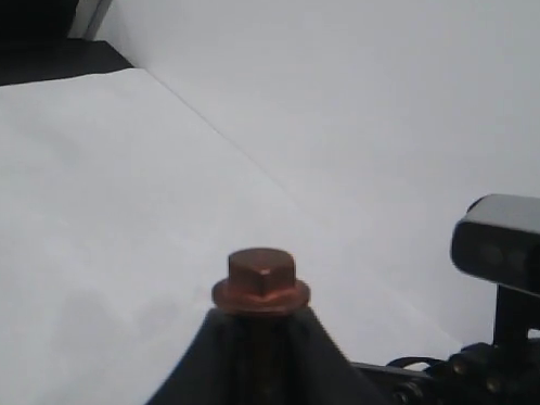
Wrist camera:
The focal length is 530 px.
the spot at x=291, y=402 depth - 9.5 centimeters
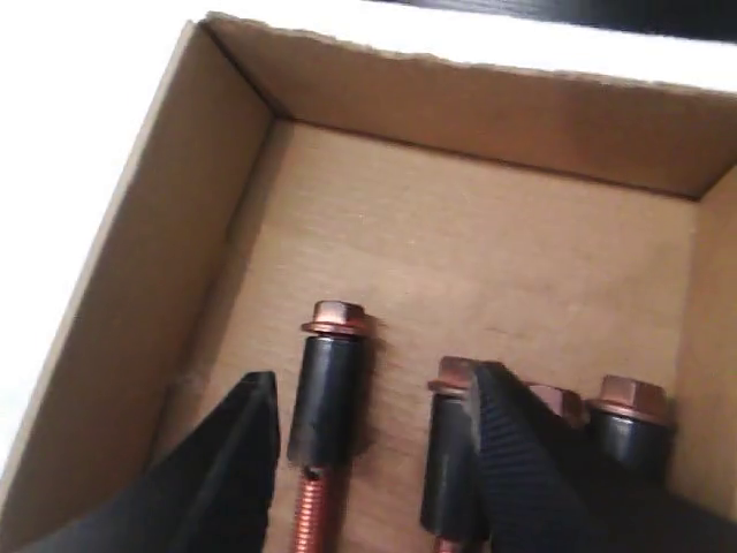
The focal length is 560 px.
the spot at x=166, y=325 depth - 16.6 centimeters
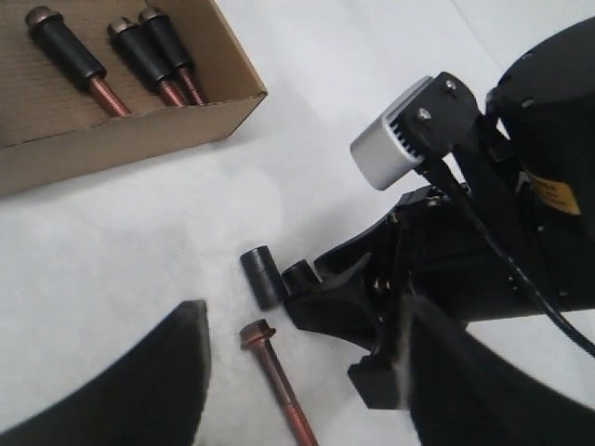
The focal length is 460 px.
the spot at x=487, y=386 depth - 7.5 centimeters
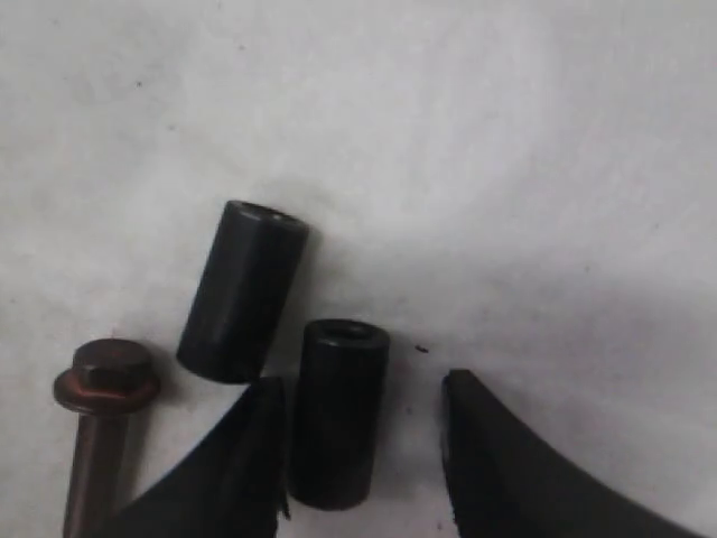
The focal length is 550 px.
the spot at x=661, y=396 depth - 11.7 centimeters
